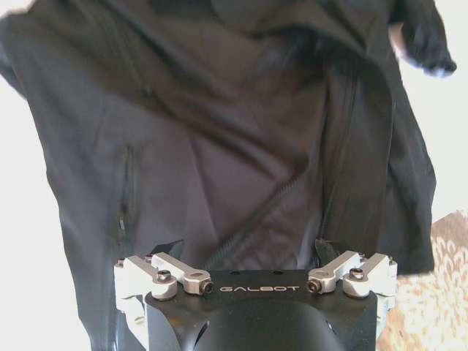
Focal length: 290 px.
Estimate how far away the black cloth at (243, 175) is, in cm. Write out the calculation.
Real span: about 40.5 cm
Opposite edges: (47, 175), (433, 175)
Apparent span = 433 - 47 = 386 px
Distance from the camera = focal length * real span / apparent span = 290 * 40.5 / 386 = 30.4 cm
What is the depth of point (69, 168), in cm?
24.7
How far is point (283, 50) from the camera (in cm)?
35.5
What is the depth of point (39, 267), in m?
0.262
